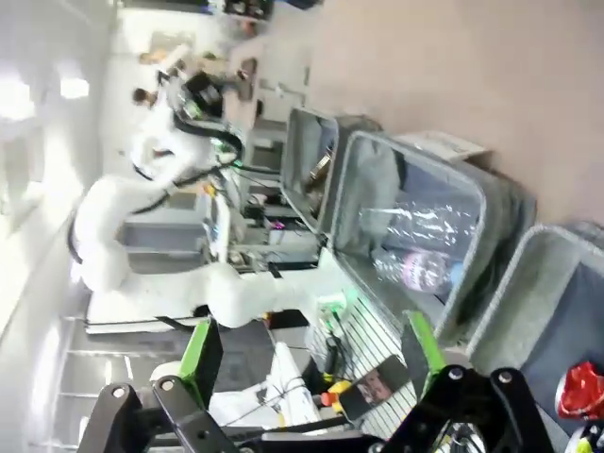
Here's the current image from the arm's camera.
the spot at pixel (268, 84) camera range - 206 cm.
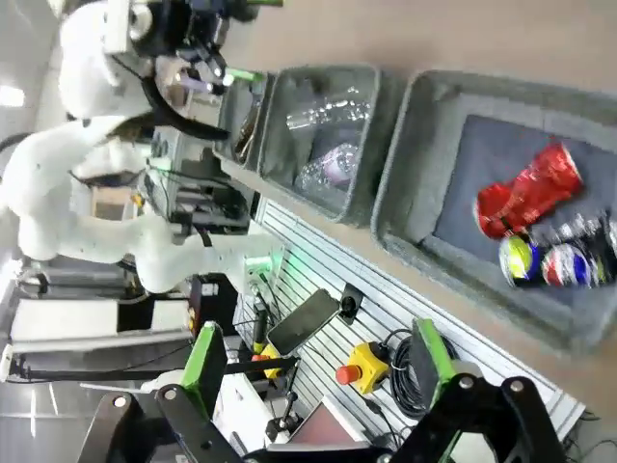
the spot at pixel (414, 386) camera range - 58 cm.
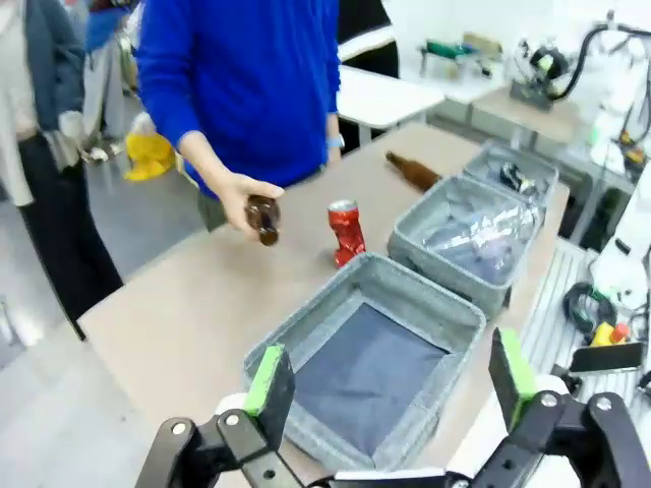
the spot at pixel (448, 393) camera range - 41 cm.
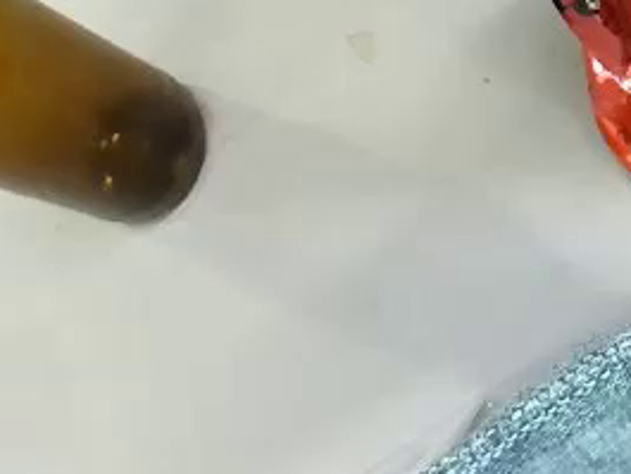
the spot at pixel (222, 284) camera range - 28 cm.
